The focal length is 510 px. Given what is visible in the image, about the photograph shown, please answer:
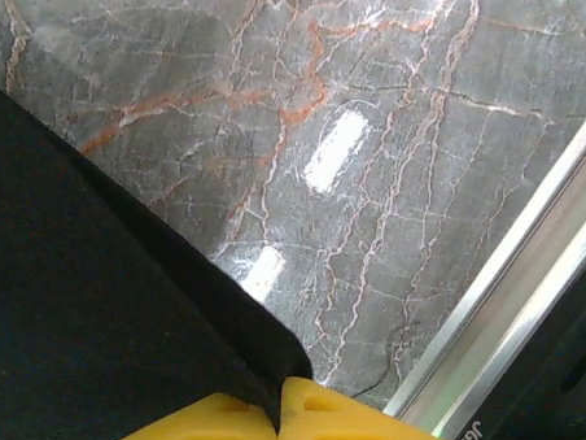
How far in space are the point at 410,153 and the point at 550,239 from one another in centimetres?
6.0

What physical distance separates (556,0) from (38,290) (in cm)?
15.9

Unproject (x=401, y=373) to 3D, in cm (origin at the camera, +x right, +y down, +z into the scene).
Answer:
(3.5, 4.9, 16.5)

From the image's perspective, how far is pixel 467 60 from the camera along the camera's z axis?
13.9 cm

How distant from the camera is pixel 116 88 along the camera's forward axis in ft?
0.388

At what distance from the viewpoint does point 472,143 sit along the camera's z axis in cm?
14.7

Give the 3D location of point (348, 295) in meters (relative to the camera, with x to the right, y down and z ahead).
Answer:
(0.016, 0.022, 0.151)

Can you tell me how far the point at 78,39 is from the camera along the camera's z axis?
0.371ft

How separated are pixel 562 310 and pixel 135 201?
0.468ft

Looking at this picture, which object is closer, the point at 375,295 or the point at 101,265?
the point at 101,265

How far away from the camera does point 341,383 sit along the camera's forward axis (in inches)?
6.32

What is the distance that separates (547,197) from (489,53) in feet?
0.165

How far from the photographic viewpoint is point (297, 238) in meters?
0.142

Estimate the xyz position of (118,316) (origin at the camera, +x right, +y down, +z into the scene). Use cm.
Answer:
(-4.5, 2.5, 13.1)

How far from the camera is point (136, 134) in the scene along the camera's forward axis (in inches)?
4.82

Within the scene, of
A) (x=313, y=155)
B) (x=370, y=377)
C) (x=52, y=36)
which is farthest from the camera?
(x=370, y=377)

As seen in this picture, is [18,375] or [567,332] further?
[567,332]

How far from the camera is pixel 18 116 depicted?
0.371ft

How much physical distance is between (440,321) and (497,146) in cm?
5.7

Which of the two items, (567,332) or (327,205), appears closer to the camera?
(327,205)

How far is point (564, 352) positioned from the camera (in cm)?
17.6

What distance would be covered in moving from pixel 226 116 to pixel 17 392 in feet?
0.301

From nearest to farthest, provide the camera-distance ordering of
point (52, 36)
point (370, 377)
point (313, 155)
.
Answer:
1. point (52, 36)
2. point (313, 155)
3. point (370, 377)
